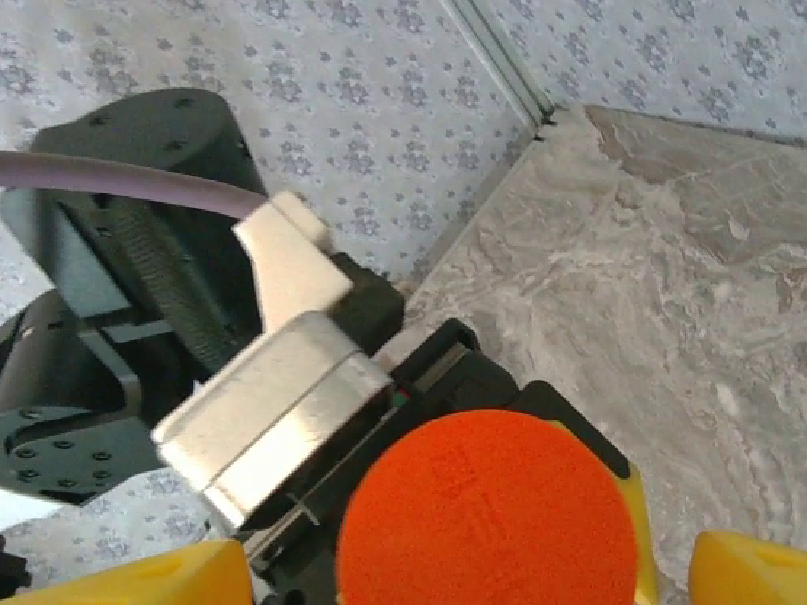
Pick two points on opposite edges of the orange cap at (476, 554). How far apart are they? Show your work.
Actual span ≈ 4.8 cm
Endpoints: (338, 554), (636, 554)
Apparent span = 636 − 338 = 298 px
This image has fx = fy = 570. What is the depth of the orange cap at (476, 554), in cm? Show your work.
Distance from the camera = focal length × actual span / apparent span = 570 × 4.8 / 298 = 9.2 cm
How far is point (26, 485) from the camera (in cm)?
22.2
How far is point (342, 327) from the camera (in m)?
0.122
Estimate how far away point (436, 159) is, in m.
0.818
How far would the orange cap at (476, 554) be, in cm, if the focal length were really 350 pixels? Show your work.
Distance from the camera = focal length × actual span / apparent span = 350 × 4.8 / 298 = 5.6 cm
